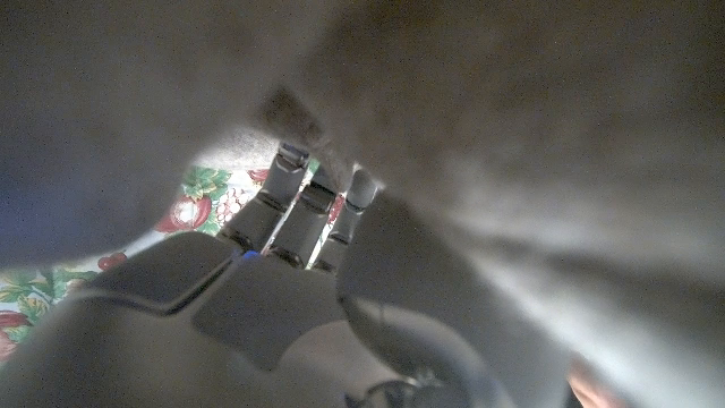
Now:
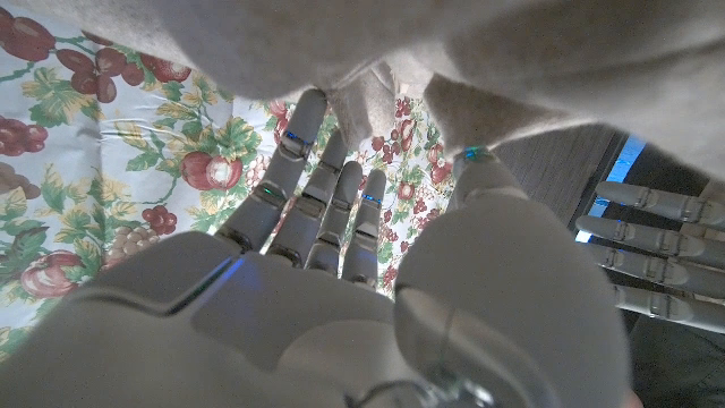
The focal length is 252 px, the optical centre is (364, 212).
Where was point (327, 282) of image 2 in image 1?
on the gripper
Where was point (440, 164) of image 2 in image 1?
hidden
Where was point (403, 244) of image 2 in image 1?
hidden
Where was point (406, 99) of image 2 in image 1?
hidden
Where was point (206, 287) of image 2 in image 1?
on the gripper
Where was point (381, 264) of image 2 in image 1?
hidden
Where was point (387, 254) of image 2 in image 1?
hidden
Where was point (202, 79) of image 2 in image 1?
hidden
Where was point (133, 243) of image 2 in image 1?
hidden
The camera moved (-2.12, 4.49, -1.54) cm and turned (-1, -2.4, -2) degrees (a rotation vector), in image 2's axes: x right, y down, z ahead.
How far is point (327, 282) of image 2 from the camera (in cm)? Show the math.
Match in image 1: it moves with the camera, so can't triangulate
Estimated depth ≈ 6.7 cm
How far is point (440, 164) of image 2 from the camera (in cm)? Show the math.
Match in image 1: hidden, so can't triangulate
Estimated depth ≈ 85.4 cm
